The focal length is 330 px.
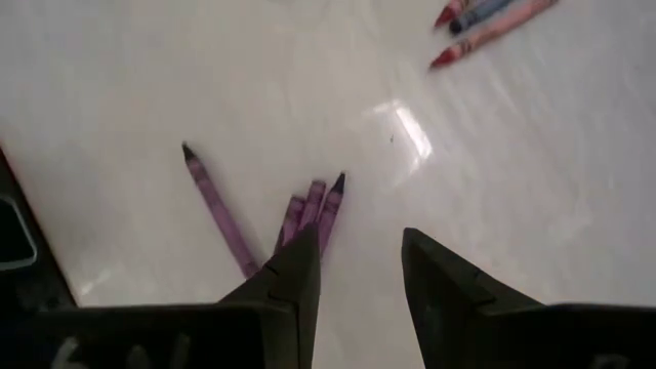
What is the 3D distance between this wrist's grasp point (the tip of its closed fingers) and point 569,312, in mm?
71

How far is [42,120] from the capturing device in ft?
0.695

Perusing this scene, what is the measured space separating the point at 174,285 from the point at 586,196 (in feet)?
0.837

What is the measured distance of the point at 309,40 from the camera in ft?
0.747

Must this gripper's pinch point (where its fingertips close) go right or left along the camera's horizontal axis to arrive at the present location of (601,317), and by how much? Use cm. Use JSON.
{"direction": "right", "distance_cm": 2.0}

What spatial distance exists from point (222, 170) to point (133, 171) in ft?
0.181

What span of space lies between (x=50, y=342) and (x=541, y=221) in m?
0.229

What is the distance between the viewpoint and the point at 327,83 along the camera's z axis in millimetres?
222

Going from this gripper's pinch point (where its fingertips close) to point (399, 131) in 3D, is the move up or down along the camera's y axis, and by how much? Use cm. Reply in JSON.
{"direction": "up", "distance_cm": 5.3}

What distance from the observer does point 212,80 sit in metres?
0.220

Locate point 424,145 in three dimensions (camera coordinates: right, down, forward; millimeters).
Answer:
(60, -26, 212)

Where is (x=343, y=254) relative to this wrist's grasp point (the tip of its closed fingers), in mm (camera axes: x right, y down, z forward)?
(-2, 23, 94)

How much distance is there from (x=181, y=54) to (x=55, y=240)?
140 millimetres

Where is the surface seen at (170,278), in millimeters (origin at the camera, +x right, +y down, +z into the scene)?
(-95, 55, 199)

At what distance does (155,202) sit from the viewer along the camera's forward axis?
0.208 m

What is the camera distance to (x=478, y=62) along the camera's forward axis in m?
0.218

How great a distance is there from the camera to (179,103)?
0.215 m

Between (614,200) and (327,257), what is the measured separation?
178 mm

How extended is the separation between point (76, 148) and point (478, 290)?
24.2cm

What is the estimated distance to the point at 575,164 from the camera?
8.06 inches

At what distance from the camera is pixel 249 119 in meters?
0.219

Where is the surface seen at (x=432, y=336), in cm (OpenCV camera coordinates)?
(2.5, 3.6, 8.0)
